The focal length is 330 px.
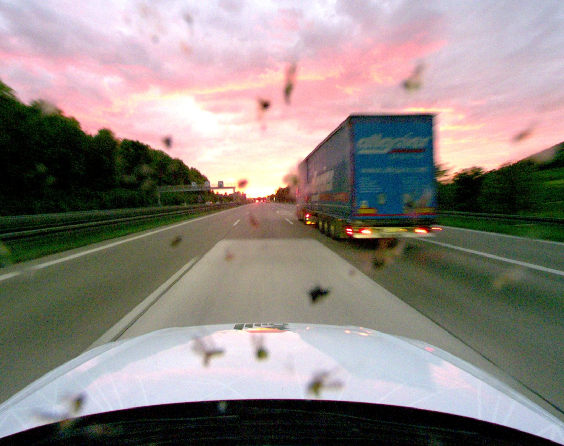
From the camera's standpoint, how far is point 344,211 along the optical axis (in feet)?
35.2

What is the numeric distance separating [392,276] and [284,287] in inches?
87.7

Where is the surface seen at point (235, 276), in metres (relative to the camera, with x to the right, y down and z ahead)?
(-0.91, 1.02, 6.49)

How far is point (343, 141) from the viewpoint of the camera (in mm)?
10713

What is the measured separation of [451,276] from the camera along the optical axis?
6634 millimetres

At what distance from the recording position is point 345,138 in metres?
10.5

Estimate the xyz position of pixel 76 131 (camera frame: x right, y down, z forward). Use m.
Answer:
(-42.07, -18.47, 63.95)

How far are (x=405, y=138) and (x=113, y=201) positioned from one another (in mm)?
72555

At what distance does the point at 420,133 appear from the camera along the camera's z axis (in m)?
8.84

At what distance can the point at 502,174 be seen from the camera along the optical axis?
58.1 metres

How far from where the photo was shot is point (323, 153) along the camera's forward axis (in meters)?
14.0

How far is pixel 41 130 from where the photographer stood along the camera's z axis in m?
55.8

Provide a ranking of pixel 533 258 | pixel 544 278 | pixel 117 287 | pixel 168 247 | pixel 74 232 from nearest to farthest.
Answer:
1. pixel 117 287
2. pixel 544 278
3. pixel 533 258
4. pixel 168 247
5. pixel 74 232

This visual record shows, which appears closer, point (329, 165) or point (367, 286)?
point (367, 286)

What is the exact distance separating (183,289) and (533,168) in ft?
214

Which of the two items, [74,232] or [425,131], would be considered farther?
[74,232]

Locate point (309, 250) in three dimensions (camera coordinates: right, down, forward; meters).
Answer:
(0.77, 0.78, 9.92)

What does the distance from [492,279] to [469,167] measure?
7678 centimetres

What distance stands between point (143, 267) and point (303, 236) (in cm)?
760

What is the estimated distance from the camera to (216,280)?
6220 millimetres

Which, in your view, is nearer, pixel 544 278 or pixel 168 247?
pixel 544 278

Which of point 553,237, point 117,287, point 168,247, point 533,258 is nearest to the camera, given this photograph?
point 117,287

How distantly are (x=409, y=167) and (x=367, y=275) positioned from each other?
367 centimetres
